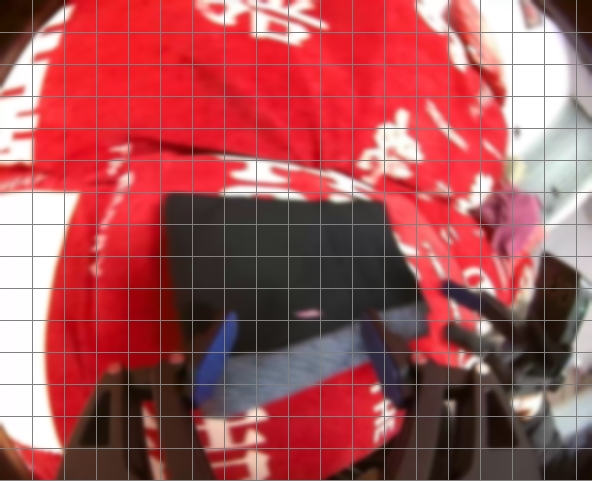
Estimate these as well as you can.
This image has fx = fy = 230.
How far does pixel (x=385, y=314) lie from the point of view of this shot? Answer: 22.4 cm
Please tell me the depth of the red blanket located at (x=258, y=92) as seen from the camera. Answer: 28.5 cm
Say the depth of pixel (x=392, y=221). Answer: 46.9 cm
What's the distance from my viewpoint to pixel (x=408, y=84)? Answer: 37.2 cm
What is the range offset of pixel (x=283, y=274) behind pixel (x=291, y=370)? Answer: 5.4 cm
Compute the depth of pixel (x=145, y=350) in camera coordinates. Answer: 17.2 cm
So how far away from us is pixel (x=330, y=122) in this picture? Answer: 36.8 cm
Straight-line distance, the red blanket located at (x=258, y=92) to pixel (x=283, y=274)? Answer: 28.0 cm
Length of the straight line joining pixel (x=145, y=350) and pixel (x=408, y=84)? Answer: 65.7 cm
